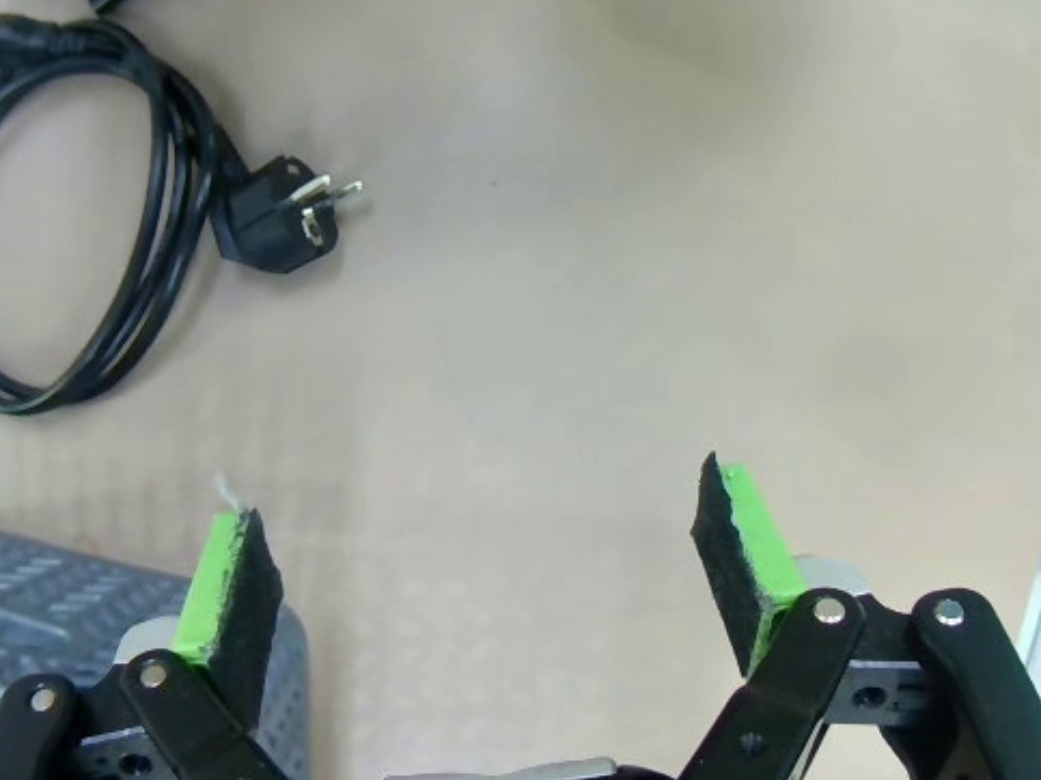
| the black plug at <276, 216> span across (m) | 0.043 |
